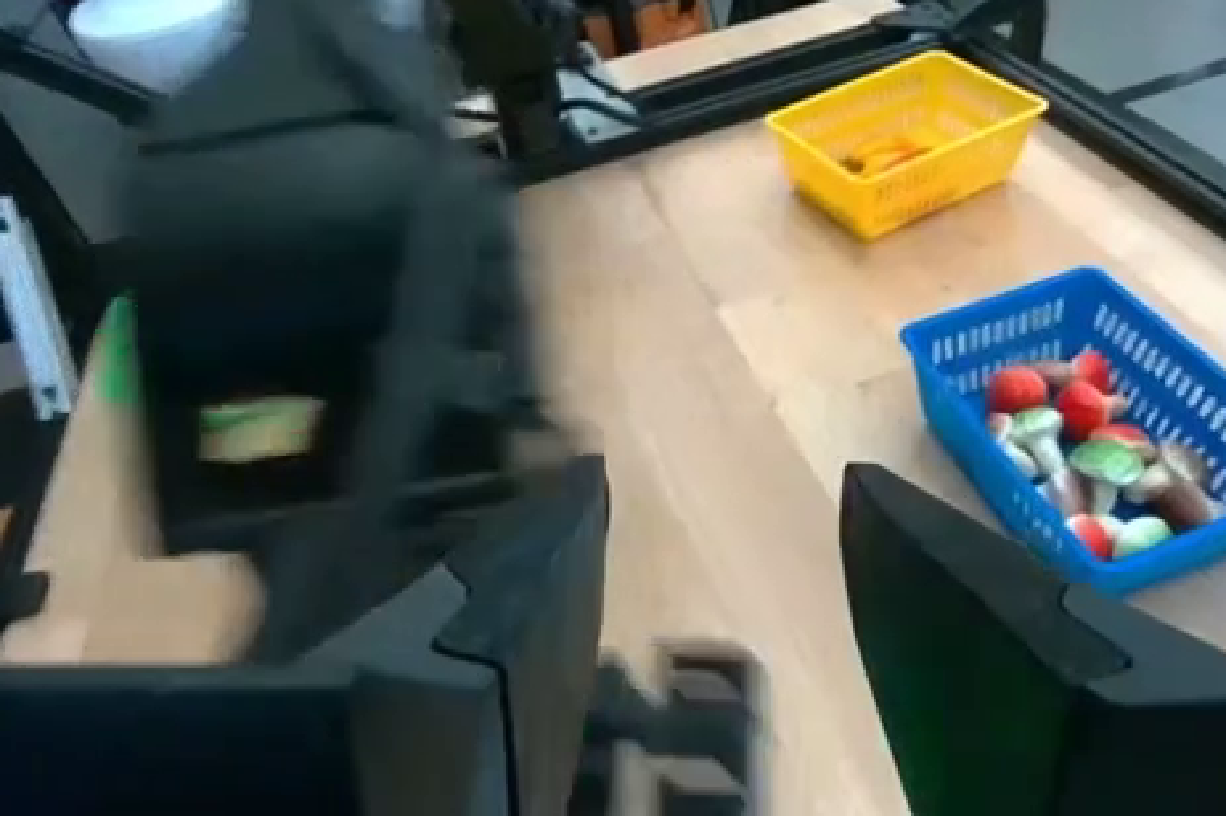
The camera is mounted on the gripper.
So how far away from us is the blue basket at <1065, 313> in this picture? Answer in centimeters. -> I'd say 44.0 cm.
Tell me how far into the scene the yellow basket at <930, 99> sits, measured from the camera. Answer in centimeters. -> It's 64.0 cm away.
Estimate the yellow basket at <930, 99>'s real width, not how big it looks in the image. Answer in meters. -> It measures about 0.161 m.
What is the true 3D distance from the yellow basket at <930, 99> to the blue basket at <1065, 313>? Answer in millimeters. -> Around 260 mm, point to point.
